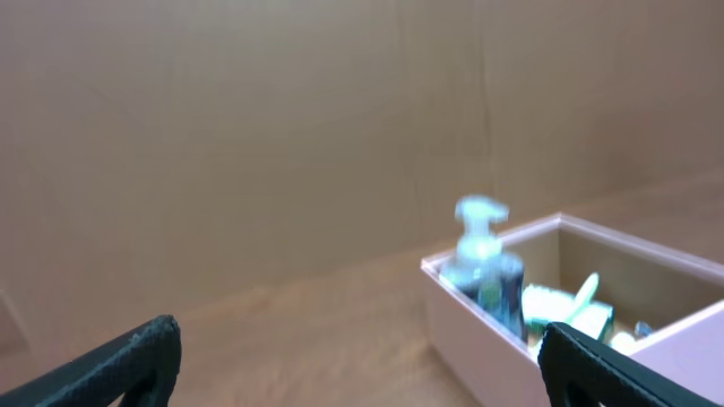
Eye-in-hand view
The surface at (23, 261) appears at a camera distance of 540 mm.
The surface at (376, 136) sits 602 mm from the camera.
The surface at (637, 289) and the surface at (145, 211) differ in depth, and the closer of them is the surface at (637, 289).
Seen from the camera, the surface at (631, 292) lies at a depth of 364 mm.
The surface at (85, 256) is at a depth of 556 mm.
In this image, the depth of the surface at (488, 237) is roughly 347 mm.
